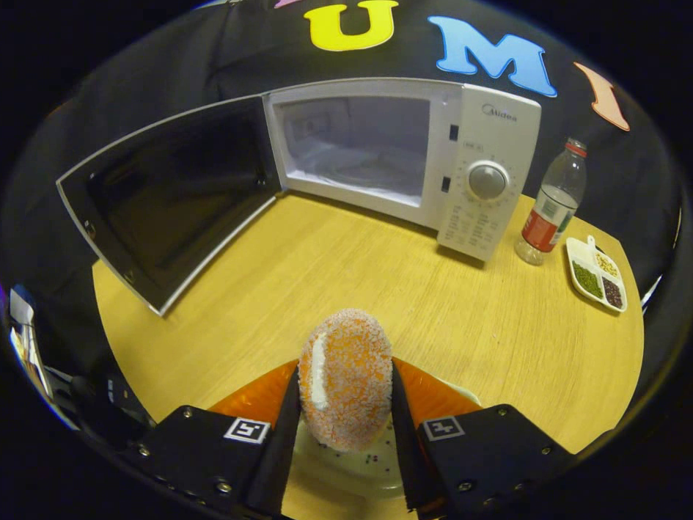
- What depth would a depth sensor at the camera report for pixel (x=368, y=207)?
- 35.6 cm
- What distance separates pixel (x=448, y=221) from the camera?
- 26.6 cm
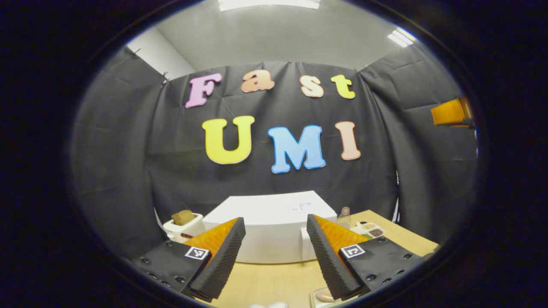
- What depth would a depth sensor at the camera report for pixel (x=282, y=243)?
- 36.4 cm
- What distance separates pixel (x=185, y=88) from the camera?
- 83.4 cm
